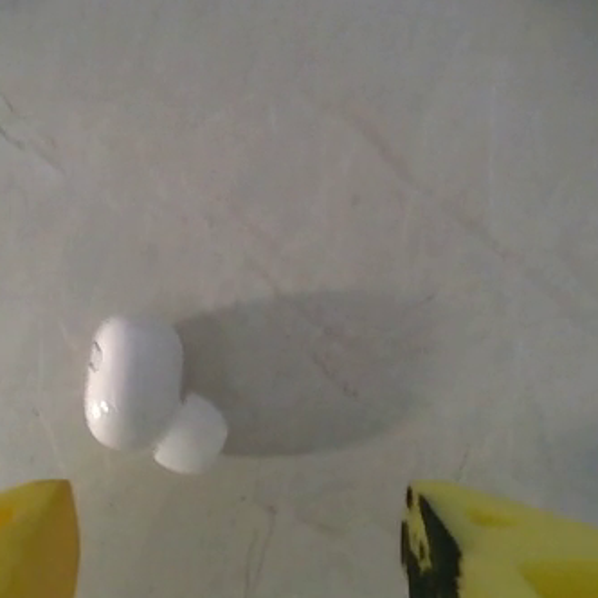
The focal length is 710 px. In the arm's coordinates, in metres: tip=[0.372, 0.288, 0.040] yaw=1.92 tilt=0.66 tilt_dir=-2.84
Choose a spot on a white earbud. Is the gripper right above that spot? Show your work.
White earbud: at (137, 409)
Spot straight below the gripper: (232, 490)
Error right in the picture ≈ -0.015 m
Error up in the picture ≈ 0.013 m
Picture right, in the arm's axes = (cos(yaw), sin(yaw)) = (cos(1.92), sin(1.92)) = (-0.342, 0.940)
Picture up, in the arm's axes = (-sin(yaw), cos(yaw)) = (-0.940, -0.342)
Move = error right * picture right + error up * picture up = -0.015 * (-0.342, 0.940) + 0.013 * (-0.940, -0.342) = (-0.007, -0.019) m
New position = tip + move = (0.372, 0.288) + (-0.007, -0.019) = (0.365, 0.269) m
Distance to move = sqrt((-0.007)^2 + (-0.019)^2) = 0.02025 m
Lined up (within 0.02 m)? 0.02025 >= 0.02, so no
